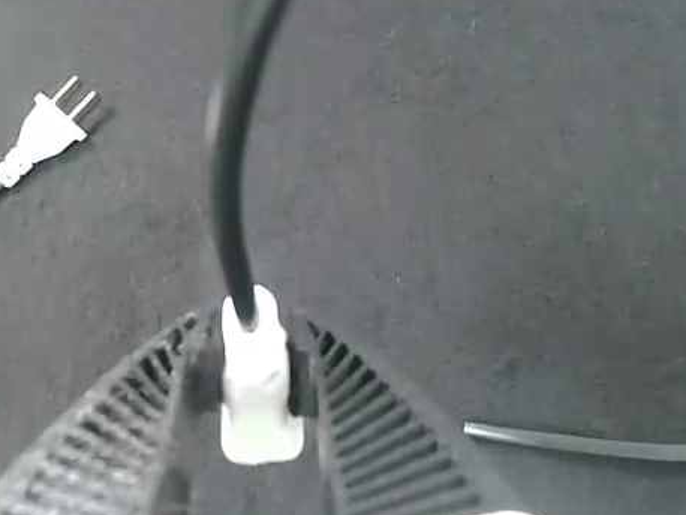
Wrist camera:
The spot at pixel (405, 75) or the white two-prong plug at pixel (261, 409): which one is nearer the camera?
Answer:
The white two-prong plug at pixel (261, 409).
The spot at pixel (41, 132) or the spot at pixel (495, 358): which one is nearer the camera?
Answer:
The spot at pixel (495, 358).
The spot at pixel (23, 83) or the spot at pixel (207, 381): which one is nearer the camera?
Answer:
The spot at pixel (207, 381).
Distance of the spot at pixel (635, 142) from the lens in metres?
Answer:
0.24m.
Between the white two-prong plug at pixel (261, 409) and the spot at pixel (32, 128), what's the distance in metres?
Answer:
0.19m.
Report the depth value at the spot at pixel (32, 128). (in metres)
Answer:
0.26m.
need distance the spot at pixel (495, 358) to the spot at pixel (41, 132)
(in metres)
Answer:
0.19m.
